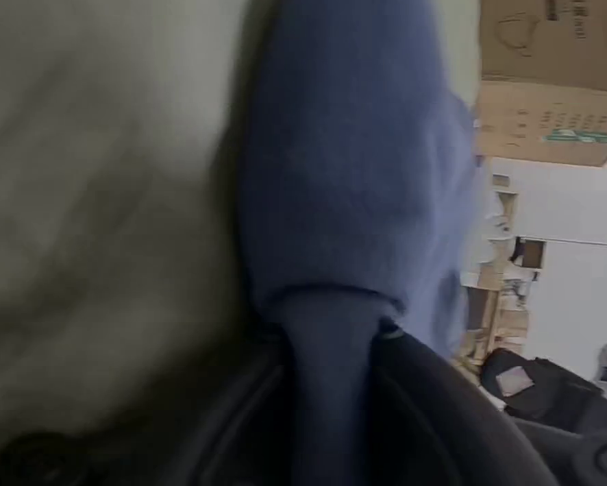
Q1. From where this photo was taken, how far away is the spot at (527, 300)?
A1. 9.1 ft

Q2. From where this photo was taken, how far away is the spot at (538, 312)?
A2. 8.9 ft

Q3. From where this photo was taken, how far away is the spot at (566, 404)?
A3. 0.7 ft

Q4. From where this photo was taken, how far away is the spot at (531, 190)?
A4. 9.3 ft

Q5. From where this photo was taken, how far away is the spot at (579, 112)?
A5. 2.6 ft

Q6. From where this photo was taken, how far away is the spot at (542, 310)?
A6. 8.9 ft

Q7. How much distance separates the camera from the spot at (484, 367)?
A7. 0.9 ft

